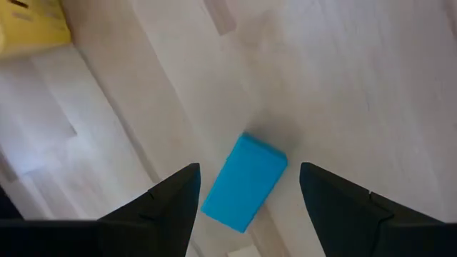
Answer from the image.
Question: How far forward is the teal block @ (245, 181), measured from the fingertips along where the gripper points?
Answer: The teal block @ (245, 181): 3.0 cm.

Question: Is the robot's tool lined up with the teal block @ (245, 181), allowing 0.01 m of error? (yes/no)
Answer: no

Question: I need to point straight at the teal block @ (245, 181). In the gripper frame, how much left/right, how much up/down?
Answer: It's 0.1 cm to the left and 2.5 cm down in the gripper's frame.

